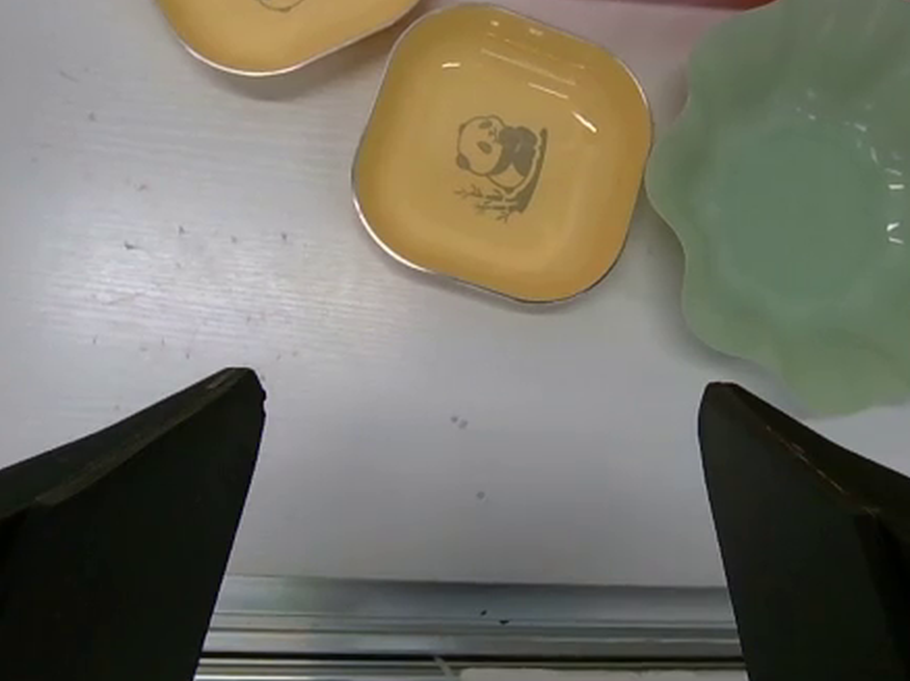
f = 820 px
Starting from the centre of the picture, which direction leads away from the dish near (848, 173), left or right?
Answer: left
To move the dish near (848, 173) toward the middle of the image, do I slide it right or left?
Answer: left
